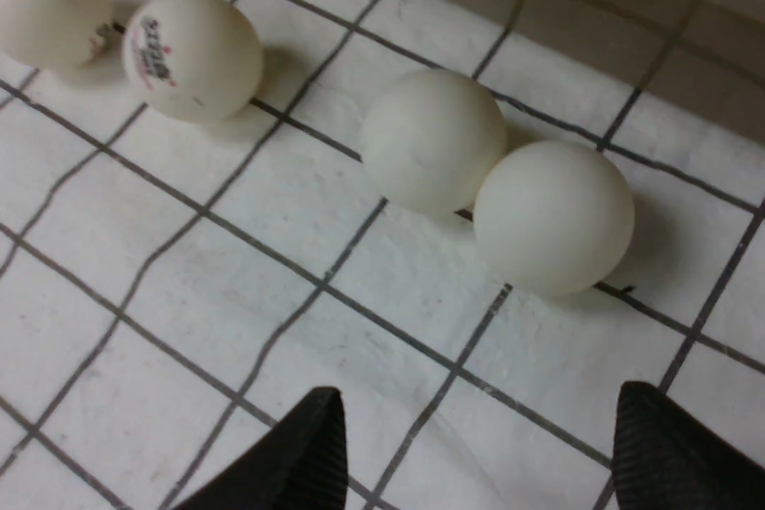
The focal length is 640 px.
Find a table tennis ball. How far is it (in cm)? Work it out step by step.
Location: (434, 124)
Edges: (390, 200), (472, 80)
Size in the image = √((472 - 390)² + (200 - 80)²) = 145 px
Real size ≈ 3.8 cm
Depth = focal length × real size / size in the image = 640 × 3.8 / 145 = 16.8 cm
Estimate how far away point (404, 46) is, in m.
0.217
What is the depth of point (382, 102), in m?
0.170
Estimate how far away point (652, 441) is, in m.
0.096
